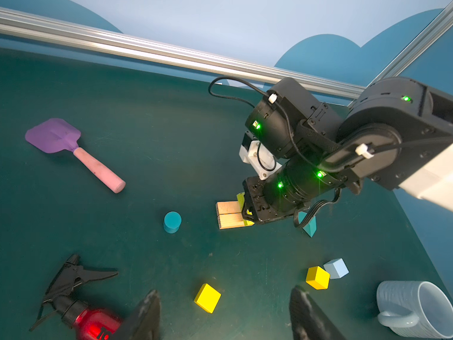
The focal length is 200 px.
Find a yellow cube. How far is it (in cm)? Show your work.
Position in the image: (208, 296)
Edges: (198, 292), (217, 303)
Size in pixels = √((217 − 198)² + (303 − 292)²) = 22 px
True size ≈ 3.4 cm
Depth = focal length × true size / size in pixels = 200 × 3.4 / 22 = 30.9 cm
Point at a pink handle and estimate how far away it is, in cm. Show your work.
Position in the image: (105, 175)
Edges: (76, 148), (122, 189)
Size in pixels = √((122 − 76)² + (189 − 148)²) = 62 px
True size ≈ 10.7 cm
Depth = focal length × true size / size in pixels = 200 × 10.7 / 62 = 34.5 cm
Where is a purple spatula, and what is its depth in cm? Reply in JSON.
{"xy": [54, 136], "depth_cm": 36.2}
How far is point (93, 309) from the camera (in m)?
0.29
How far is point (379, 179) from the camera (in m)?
0.17
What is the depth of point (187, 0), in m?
0.47
